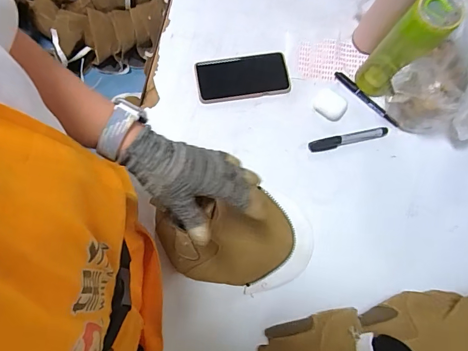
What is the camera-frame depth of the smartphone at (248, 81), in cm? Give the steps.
Opposite edges: (197, 84), (287, 71)
True span across the view ≈ 16.3 cm
Span in pixels = √((287 - 197)² + (84 - 71)²) = 91 px
Focal length ≈ 380 px
Distance = focal length · true span / span in pixels = 380 · 16.3 / 91 = 68.1 cm
